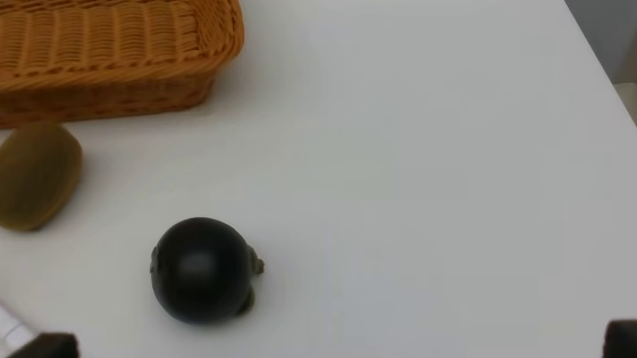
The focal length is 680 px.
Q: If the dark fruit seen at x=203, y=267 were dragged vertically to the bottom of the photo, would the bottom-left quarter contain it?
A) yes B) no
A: A
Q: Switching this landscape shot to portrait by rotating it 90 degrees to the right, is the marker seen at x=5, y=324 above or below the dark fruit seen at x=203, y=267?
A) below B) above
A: B
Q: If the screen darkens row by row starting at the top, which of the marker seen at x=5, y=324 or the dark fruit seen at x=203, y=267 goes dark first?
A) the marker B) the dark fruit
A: B
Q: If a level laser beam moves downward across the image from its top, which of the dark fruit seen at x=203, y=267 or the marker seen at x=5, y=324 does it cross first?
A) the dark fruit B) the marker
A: A
